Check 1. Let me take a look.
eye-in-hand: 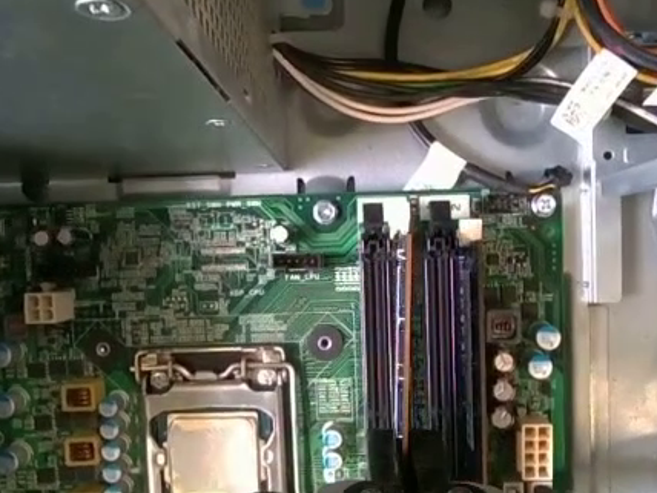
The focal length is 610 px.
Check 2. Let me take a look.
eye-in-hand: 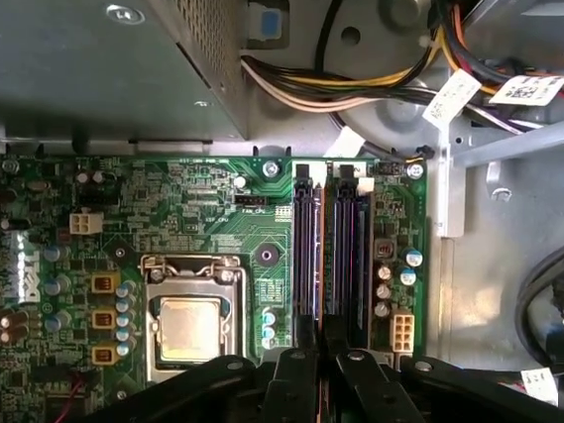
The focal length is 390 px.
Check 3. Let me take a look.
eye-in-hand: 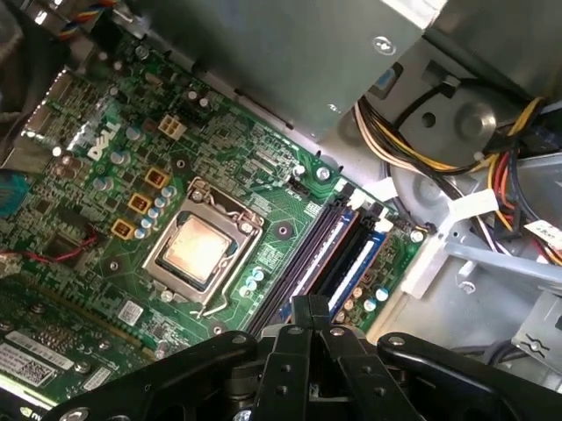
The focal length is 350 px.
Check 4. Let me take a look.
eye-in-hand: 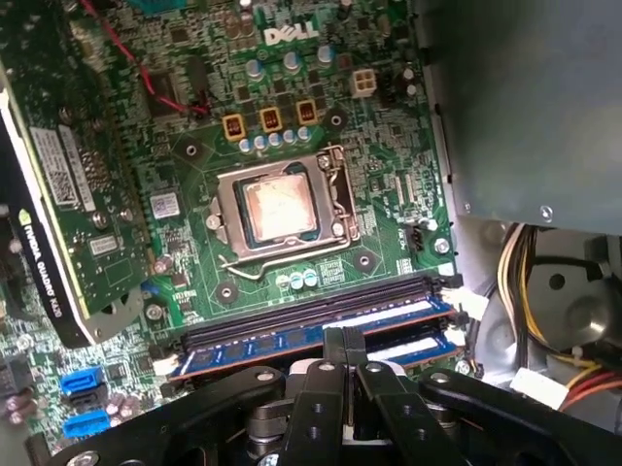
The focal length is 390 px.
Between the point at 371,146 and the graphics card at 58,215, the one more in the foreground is the graphics card at 58,215.
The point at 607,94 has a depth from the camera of one hundred seven millimetres.
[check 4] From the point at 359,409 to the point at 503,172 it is one hundred fifteen millimetres.
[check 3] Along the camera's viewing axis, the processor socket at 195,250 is two hundred ten millimetres out.
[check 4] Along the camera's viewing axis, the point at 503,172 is one hundred sixty-four millimetres out.
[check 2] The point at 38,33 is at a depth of seventy-eight millimetres.
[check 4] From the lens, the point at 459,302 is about one hundred ninety-six millimetres away.
